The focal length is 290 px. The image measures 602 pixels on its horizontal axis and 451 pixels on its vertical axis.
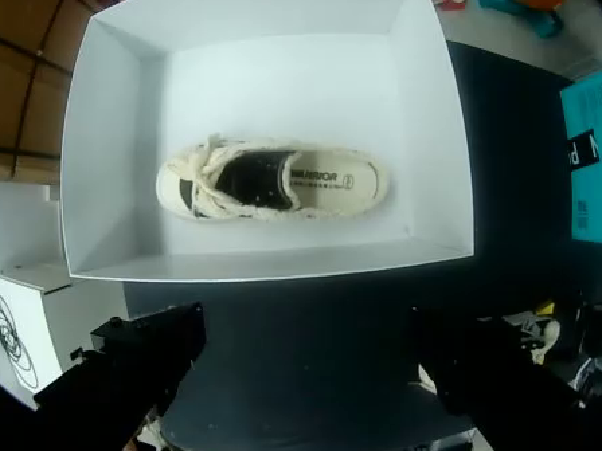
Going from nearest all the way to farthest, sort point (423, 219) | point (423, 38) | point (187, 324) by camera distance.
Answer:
point (187, 324) → point (423, 38) → point (423, 219)

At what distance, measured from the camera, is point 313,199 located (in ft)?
1.049

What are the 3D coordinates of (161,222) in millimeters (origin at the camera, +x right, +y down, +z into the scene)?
(-184, -2, 343)

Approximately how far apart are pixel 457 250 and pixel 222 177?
235 millimetres

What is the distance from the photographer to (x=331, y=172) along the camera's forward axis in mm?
314

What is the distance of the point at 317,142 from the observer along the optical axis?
0.335 m

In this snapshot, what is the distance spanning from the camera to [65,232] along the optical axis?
0.204m

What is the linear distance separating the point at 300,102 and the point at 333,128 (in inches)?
2.11

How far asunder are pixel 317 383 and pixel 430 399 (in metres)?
0.192

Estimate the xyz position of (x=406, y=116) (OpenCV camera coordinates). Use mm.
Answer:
(133, -136, 319)

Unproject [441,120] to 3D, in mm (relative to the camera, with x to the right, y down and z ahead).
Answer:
(133, -98, 231)

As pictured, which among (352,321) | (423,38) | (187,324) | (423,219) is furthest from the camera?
(352,321)

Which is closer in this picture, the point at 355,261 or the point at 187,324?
the point at 187,324

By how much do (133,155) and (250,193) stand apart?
0.203m

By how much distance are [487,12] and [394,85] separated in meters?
1.573

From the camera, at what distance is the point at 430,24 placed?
0.660ft

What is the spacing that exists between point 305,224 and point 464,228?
0.185 metres

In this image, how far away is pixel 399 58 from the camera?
0.993 feet

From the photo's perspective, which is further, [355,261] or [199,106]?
[199,106]

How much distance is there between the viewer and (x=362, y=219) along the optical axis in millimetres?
341

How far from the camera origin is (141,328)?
75 millimetres

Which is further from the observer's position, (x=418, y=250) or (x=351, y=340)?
(x=351, y=340)

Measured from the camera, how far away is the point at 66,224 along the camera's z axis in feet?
0.678
